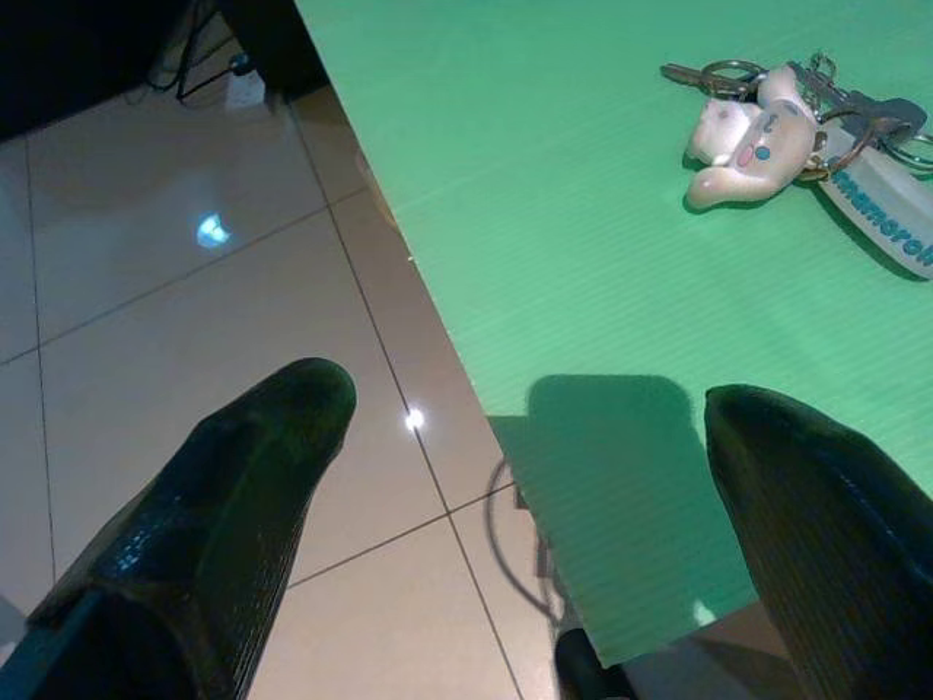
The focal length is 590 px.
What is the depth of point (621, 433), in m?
0.163
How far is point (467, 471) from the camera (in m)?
0.737
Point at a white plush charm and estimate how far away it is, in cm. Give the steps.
Pixel: (755, 146)
Edges: (724, 101), (769, 196)
Size in the image = √((769 - 724)² + (196 - 101)²) = 105 px
Physical size ≈ 3.1 cm
Depth = focal length × physical size / size in the image = 590 × 3.1 / 105 = 17.4 cm
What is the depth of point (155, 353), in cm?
86.8
